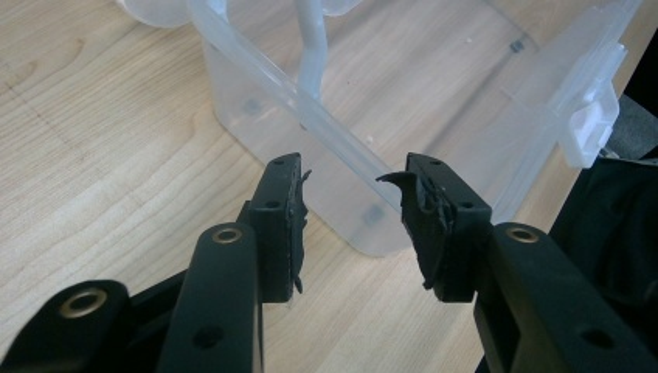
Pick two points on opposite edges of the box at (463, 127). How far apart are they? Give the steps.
Actual size ≈ 26.4 cm
Endpoints: (227, 127), (610, 127)
Apparent size = 610 - 227 = 383 px
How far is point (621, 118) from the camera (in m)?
1.247
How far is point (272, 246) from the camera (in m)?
0.082
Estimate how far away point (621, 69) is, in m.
0.370
